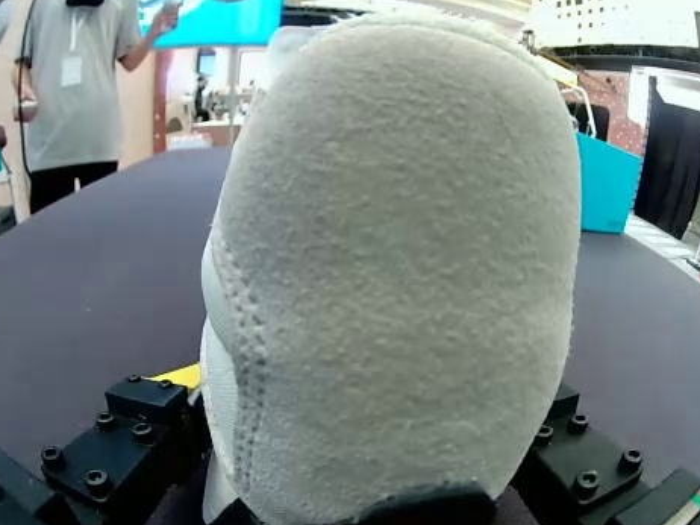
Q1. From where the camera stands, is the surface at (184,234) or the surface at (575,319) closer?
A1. The surface at (575,319)

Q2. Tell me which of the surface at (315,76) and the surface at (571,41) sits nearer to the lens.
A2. The surface at (315,76)

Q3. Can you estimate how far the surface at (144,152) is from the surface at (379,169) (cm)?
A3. 461.5 centimetres

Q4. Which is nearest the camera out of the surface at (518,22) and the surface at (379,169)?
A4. The surface at (379,169)

